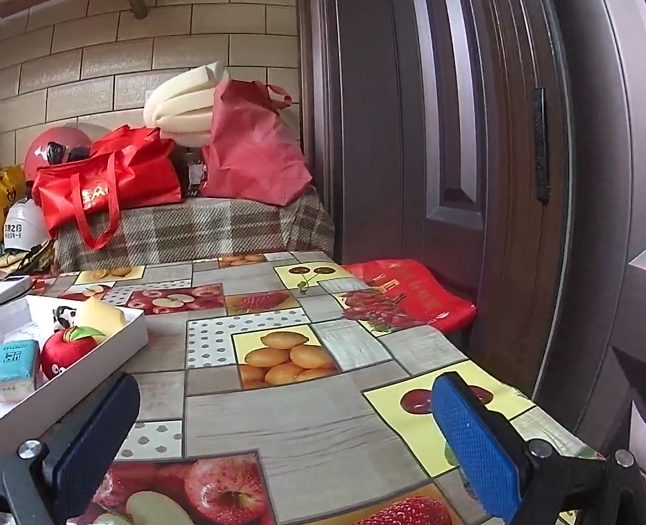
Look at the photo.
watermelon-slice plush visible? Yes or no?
No

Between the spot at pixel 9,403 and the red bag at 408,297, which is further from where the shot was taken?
The red bag at 408,297 is the farther one.

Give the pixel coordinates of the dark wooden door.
544,143

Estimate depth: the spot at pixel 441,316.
Roughly 69.5 cm.

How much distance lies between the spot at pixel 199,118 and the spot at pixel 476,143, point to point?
The distance is about 69.0 cm.

